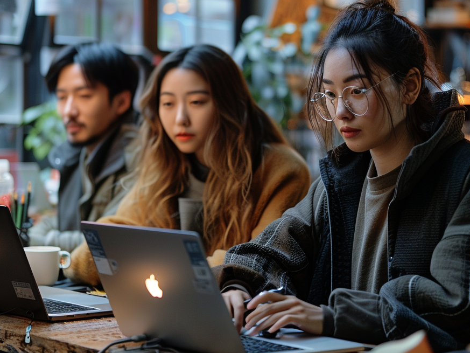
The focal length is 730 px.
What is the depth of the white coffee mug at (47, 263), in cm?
183.4
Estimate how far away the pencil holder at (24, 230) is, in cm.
206.1
